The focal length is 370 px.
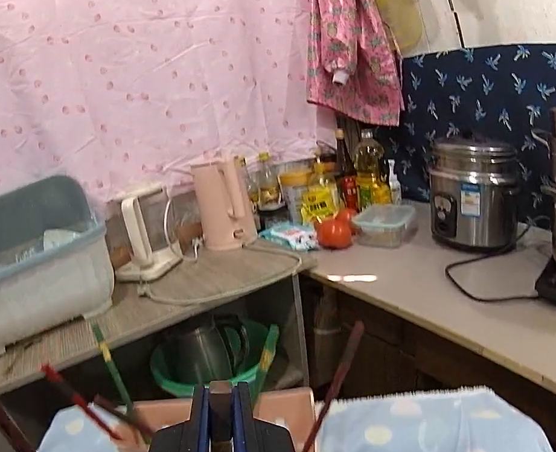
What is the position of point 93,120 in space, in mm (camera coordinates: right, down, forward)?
(-471, -303, 887)

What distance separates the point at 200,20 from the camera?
1.03 meters

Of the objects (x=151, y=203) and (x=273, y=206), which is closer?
(x=151, y=203)

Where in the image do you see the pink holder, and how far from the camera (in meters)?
[279,413], 0.322 meters

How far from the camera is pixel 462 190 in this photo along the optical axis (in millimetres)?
808

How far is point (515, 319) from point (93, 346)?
783 mm

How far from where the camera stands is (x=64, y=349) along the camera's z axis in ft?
2.00

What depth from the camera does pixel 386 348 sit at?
35.20 inches

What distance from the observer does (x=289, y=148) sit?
4.268 ft

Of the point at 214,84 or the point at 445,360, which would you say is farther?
the point at 214,84

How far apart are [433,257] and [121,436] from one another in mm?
780

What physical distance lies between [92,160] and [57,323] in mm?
437

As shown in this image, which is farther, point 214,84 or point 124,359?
point 214,84

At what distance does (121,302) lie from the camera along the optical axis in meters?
0.79

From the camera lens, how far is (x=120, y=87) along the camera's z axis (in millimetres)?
921

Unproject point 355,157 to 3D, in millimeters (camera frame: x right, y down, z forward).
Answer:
(240, -216, 1128)

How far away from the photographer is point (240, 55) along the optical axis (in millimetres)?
1132

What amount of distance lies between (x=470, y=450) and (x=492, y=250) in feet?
2.00
